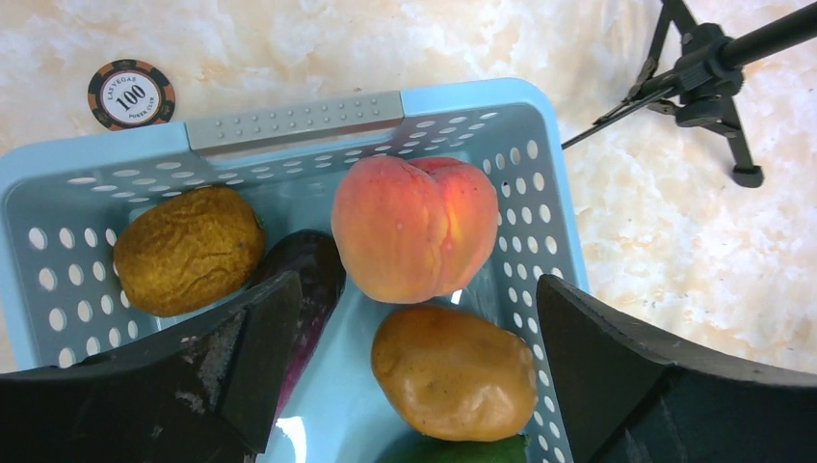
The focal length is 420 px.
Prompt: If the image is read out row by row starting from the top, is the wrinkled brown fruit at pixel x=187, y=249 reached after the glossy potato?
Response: no

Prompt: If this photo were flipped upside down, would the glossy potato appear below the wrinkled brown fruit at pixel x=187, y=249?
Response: no

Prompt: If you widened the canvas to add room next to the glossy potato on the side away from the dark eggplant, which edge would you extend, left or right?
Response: right

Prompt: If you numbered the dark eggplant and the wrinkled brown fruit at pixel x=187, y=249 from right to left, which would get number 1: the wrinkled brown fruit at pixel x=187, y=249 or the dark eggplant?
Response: the dark eggplant

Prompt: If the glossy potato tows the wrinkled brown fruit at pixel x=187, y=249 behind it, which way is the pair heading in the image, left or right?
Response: right

